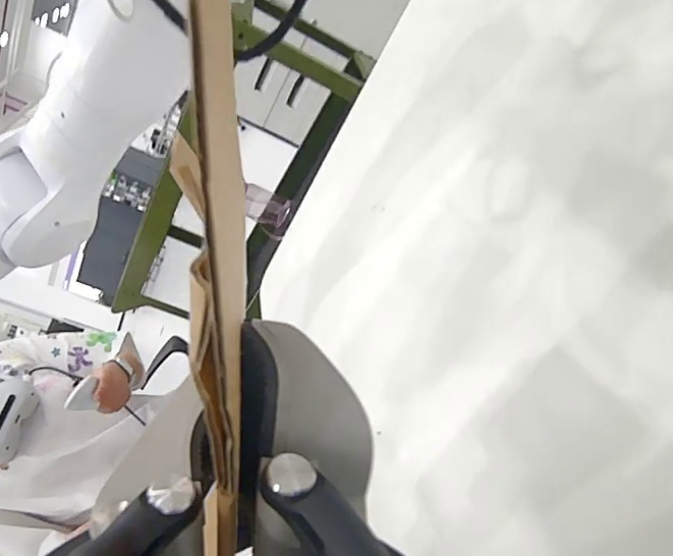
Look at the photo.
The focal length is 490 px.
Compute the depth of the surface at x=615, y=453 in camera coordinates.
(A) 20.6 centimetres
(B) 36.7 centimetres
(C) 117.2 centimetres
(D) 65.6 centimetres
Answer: (A) 20.6 centimetres
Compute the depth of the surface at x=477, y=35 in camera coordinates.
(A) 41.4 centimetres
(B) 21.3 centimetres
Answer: (A) 41.4 centimetres
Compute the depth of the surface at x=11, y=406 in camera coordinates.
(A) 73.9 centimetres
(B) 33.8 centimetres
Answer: (A) 73.9 centimetres
